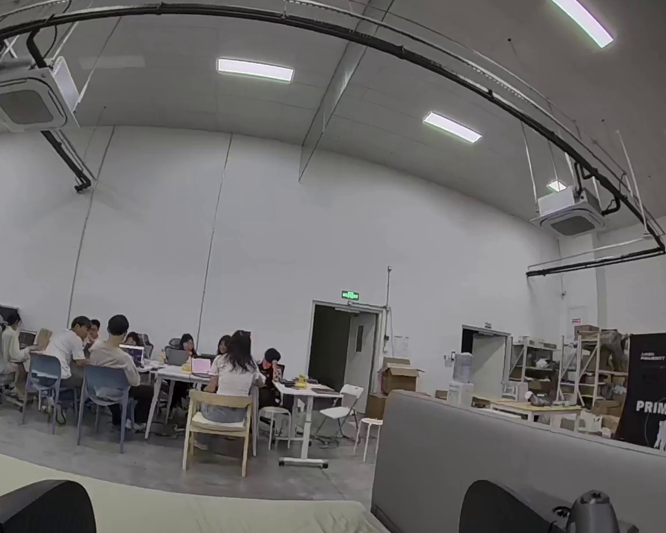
sensor-to-pixel [101, 281] distance (m) = 5.05
depth of pixel [247, 368] (m) = 2.70
closest between pixel [160, 493] and pixel [365, 354] = pixel [160, 493]
pixel [475, 114] camera distance (m) = 5.56
lens-to-pixel [396, 456] distance (m) = 1.04
camera range to pixel [270, 43] (m) = 4.38
true distance pixel [475, 114] to pixel [247, 368] (m) = 5.90
d(pixel [365, 354], pixel [101, 281]) (m) = 5.57
